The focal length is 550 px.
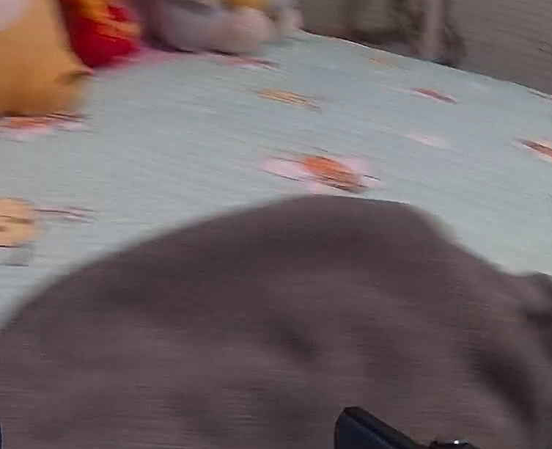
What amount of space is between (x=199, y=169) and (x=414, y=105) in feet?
1.921

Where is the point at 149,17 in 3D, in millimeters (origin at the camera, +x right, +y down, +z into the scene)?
(-298, -526, 1281)

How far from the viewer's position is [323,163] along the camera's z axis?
27.01 inches

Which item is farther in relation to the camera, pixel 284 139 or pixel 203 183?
pixel 284 139

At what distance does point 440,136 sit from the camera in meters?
0.871

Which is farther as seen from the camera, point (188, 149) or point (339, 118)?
point (339, 118)

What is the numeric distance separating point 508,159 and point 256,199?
0.480 metres

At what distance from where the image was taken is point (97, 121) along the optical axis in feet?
2.480

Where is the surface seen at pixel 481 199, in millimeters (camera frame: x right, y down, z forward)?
(260, -35, 651)

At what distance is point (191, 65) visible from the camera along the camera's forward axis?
116.7cm

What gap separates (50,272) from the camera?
0.403 metres

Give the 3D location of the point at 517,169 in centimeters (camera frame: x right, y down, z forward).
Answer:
(37.4, -8.9, 78.1)

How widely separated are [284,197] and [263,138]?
189 millimetres

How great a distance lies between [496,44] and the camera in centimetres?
216.5

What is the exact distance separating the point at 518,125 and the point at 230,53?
2.292ft

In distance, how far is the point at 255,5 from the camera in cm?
126.8

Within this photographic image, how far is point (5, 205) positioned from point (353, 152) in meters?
0.448

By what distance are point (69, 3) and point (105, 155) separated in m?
0.566

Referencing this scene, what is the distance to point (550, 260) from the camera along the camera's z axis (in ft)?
1.746

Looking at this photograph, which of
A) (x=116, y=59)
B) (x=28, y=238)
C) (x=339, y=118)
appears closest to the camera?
(x=28, y=238)

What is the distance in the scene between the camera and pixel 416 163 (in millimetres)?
730

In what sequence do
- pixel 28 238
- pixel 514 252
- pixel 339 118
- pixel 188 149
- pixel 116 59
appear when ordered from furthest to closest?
pixel 116 59, pixel 339 118, pixel 188 149, pixel 514 252, pixel 28 238
